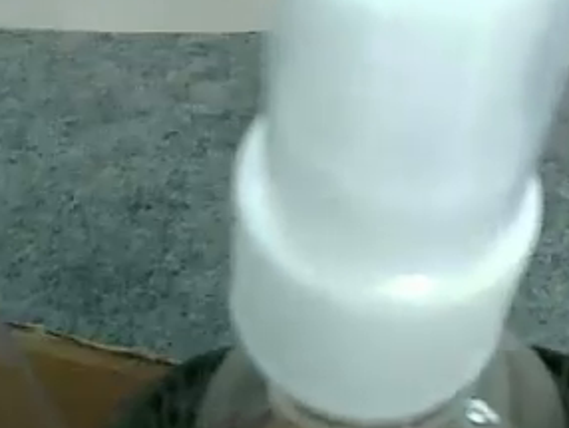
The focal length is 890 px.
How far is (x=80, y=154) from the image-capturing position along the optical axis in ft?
0.837

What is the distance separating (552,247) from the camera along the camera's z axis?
21.4 cm

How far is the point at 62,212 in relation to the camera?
24.2 centimetres

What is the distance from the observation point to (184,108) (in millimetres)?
262

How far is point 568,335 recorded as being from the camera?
198 millimetres

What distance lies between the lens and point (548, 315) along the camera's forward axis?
0.664 feet

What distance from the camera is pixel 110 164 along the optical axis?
251mm

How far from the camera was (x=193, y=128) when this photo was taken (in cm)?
25.6

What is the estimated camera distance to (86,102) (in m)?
0.269
